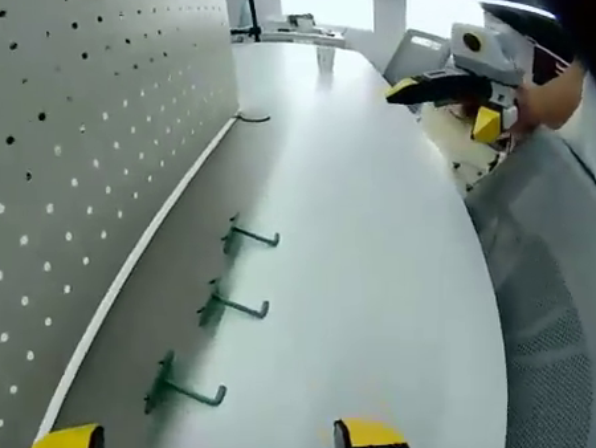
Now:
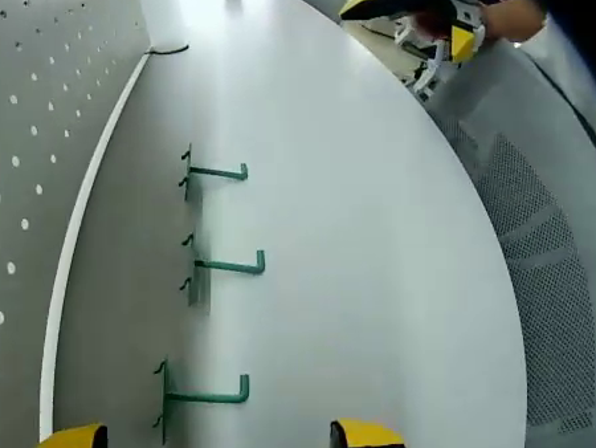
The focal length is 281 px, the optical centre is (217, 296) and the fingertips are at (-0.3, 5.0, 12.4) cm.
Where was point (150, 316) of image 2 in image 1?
[170, 324]
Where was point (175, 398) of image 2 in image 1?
[167, 386]
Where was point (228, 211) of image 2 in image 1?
[254, 268]
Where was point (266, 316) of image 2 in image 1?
[256, 349]
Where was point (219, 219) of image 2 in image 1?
[244, 272]
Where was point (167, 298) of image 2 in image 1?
[185, 315]
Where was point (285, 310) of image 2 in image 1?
[272, 349]
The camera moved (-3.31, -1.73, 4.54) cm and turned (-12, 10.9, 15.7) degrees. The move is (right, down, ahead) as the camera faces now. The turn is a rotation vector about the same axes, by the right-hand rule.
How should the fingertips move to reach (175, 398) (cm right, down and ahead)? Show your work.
Match in image 1: (167, 386)
Lens distortion: small
With the camera's turn undone = (167, 386) rotated by (12, -10.9, -15.7) degrees = (132, 345)
Parallax in y = 345 - 398 = -53 px
Pixels from centre = 345 - 296 = 49 px
Depth = (focal length · move down - pixels from centre · move ahead) / parallax = (281 · (-1.73) - 49 · 4.54) / (-53) = (-486.13 - 222.46) / (-53) = -708.59 / (-53) = 13.4 cm
Right of the camera ≈ -2.1 cm
Down from the camera ≈ 5.2 cm
From the fingertips = (right, down, depth) - fingertips = (-2.1, 5.2, 13.4) - (-0.3, 5.0, 12.4) = (-1.8, 0.2, 1.0) cm
If I closed now, would that point be between the fingertips? maybe
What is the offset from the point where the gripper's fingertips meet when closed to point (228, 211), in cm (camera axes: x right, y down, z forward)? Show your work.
Match in image 1: (254, 268)
Lens distortion: small
With the camera's turn undone = (254, 268) rotated by (12, -10.9, -15.7) degrees = (184, 205)
Parallax in x = 184 - 228 = -44 px
Pixels from centre = 184 - 217 = -33 px
Depth = (focal length · move right - pixels from centre · move ahead) / parallax = (281 · (-3.31) - (-33) · 4.54) / (-44) = (-930.11 - (-149.82)) / (-44) = -780.29 / (-44) = 17.7 cm
Right of the camera = (x - centre x) · depth / focal length = (228 - 217) · 17.7 / 281 = 0.7 cm
Down from the camera = (y - centre y) · depth / focal length = (211 - 296) · 17.7 / 281 = -5.4 cm
From the fingertips = (right, down, depth) - fingertips = (0.7, -5.4, 17.7) - (-0.3, 5.0, 12.4) = (1.0, -10.4, 5.3) cm
If I closed now, would that point be between the fingertips? no
